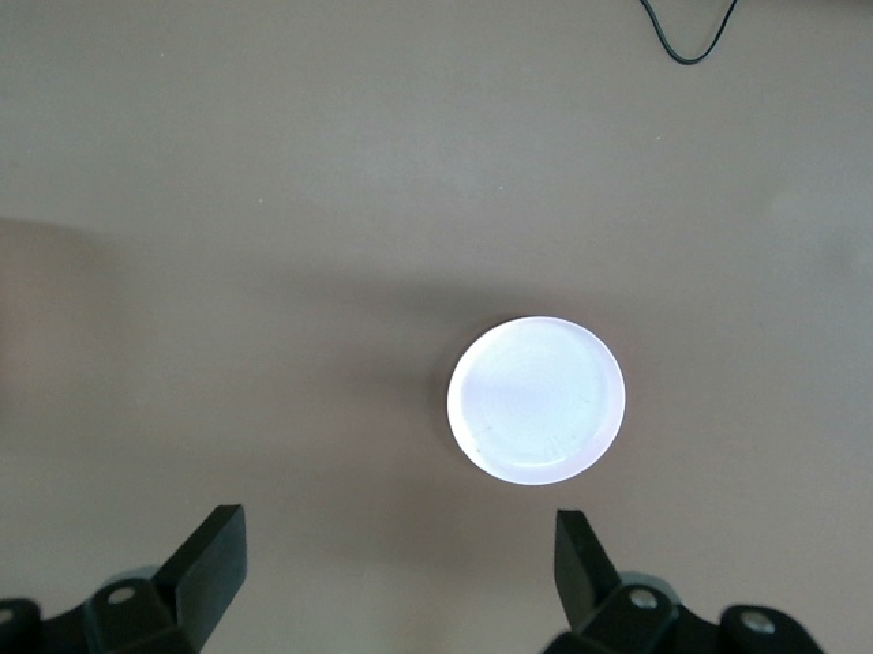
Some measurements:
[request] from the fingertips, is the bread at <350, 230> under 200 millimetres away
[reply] Not found
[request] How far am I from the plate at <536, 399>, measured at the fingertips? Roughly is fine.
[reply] 414 millimetres
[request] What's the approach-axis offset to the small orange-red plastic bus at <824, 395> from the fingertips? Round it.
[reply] Not found
